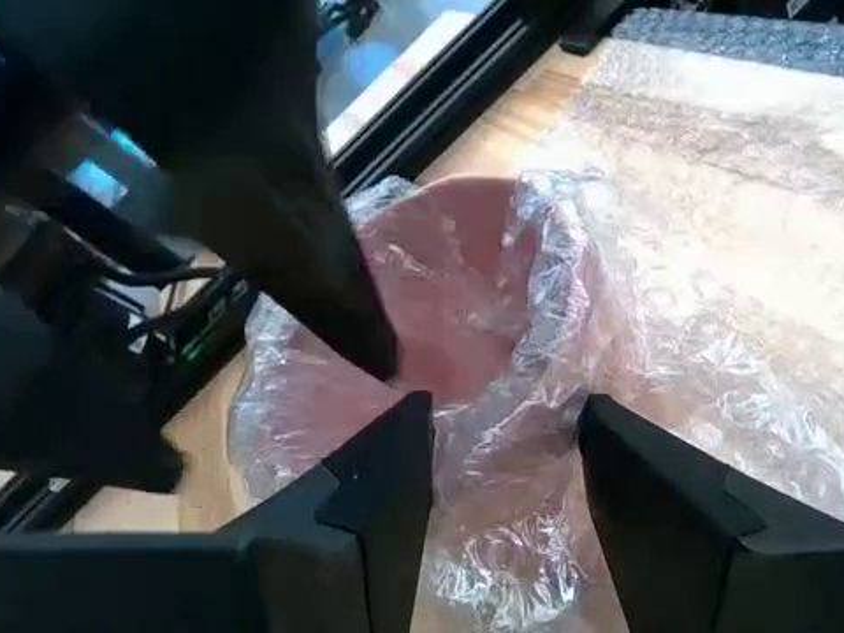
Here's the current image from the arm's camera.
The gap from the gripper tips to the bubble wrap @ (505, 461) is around 0.4in.
